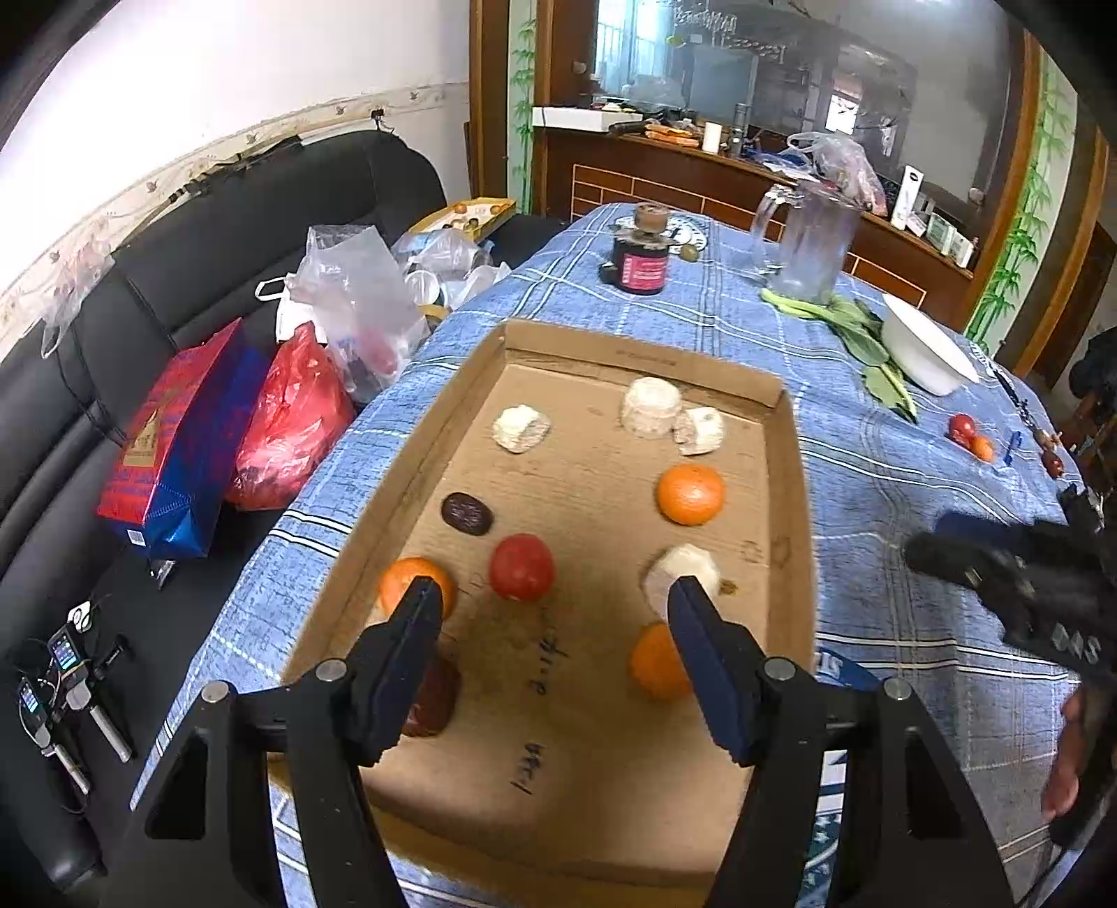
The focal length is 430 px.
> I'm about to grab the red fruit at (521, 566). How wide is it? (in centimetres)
2.9 centimetres
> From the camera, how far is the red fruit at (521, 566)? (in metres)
0.180 metres
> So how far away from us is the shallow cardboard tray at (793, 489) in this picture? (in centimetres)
21.6 centimetres
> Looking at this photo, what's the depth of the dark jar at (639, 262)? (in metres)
0.368 metres
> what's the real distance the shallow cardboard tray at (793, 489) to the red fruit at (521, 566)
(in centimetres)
15.6 centimetres
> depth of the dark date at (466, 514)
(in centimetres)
20.9 centimetres
